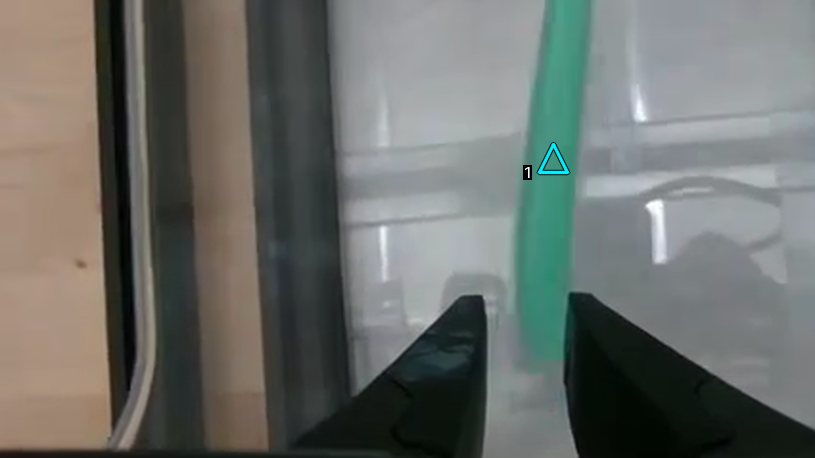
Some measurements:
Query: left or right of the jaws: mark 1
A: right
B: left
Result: A
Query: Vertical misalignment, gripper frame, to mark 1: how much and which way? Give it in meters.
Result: up: 0.008 m
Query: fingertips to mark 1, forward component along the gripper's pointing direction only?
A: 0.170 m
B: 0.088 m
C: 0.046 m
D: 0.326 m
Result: B
